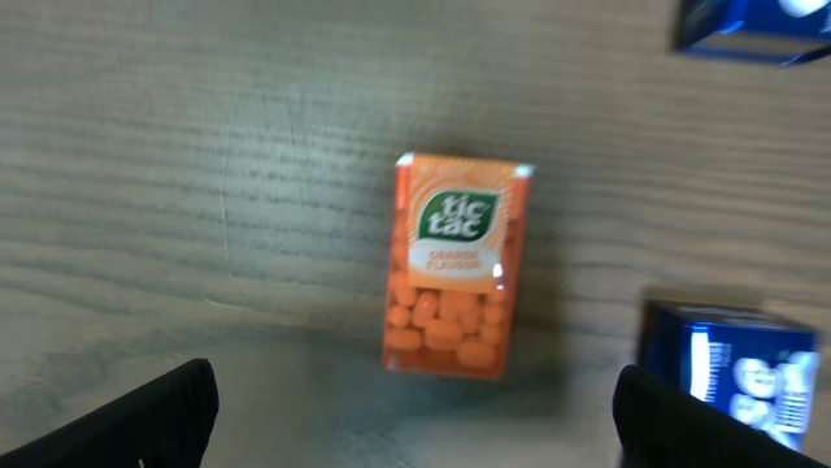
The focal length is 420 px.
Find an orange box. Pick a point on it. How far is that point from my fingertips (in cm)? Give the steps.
Where the fingertips would meet: at (407, 391), depth ≈ 9.6 cm
Orange box: at (460, 195), depth ≈ 11.1 cm
Ahead = object depth − fingertip depth = 11.1 − 9.6 = 1.5 cm
Right of the fingertips ≈ 1.4 cm
Down from the fingertips ≈ -4.6 cm
Total distance = √(ahead² + right² + down²) = √(1.5² + 1.4² + (-4.6)²) = 5.0 cm
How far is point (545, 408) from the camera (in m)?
0.142
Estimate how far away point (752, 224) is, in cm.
13.7
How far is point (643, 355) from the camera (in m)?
0.138
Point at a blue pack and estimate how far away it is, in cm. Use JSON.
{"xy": [736, 355], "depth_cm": 11.4}
